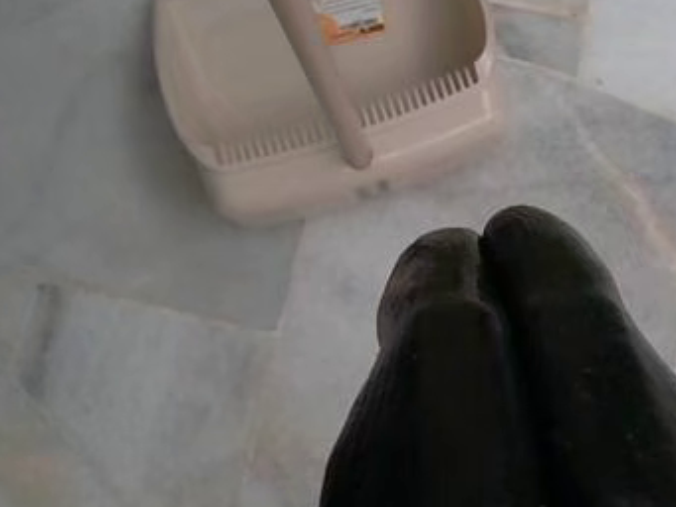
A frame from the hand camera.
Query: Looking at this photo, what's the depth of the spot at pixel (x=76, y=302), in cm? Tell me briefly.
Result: The spot at pixel (x=76, y=302) has a depth from the camera of 69.4 cm.
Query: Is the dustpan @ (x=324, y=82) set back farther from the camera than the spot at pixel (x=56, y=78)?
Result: no
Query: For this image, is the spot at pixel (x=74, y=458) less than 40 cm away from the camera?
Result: no
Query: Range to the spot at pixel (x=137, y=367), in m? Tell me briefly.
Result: Measured from the camera, the spot at pixel (x=137, y=367) is 0.677 m away.
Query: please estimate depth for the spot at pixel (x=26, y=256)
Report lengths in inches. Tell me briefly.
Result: The estimated depth of the spot at pixel (x=26, y=256) from the camera is 27.8 in.
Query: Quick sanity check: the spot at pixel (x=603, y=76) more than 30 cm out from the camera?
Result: yes
